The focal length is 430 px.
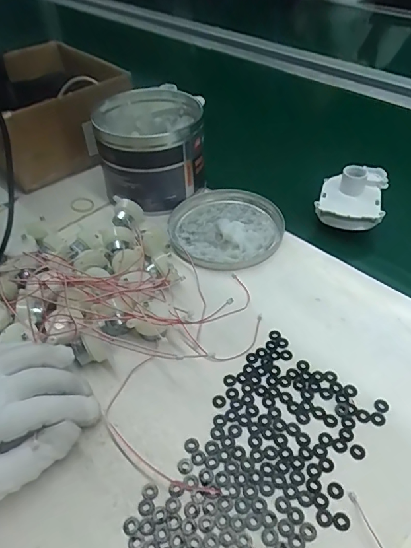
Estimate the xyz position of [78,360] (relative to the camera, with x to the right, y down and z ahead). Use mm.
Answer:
(-106, 72, 356)

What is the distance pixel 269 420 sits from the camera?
12.91 inches

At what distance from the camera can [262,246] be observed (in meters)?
0.469

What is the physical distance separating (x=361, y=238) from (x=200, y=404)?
0.690 meters

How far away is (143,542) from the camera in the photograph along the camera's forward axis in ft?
0.886

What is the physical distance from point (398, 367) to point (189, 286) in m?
0.203

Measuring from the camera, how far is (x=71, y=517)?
0.923 feet

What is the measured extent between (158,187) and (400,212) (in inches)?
22.51

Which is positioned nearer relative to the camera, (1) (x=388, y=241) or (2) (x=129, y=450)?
(2) (x=129, y=450)

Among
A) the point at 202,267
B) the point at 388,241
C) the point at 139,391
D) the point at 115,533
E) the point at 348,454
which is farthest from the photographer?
the point at 388,241

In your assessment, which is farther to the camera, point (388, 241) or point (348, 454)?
point (388, 241)

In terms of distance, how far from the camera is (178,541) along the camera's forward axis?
272 millimetres

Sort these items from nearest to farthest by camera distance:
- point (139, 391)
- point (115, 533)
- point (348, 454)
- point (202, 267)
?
point (115, 533), point (348, 454), point (139, 391), point (202, 267)

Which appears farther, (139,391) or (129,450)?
(139,391)

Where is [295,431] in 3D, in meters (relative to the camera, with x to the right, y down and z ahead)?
(0.068, 0.118, 0.321)

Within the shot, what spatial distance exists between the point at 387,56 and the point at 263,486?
5.408ft

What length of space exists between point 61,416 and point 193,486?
0.343ft

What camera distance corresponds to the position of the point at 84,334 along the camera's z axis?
0.352 metres

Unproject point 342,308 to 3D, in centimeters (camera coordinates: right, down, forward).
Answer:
(13.0, 3.2, 40.4)

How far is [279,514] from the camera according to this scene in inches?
11.07

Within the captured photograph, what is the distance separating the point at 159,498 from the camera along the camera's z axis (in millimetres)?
289

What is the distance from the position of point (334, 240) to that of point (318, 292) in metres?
0.564

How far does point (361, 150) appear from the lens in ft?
2.850
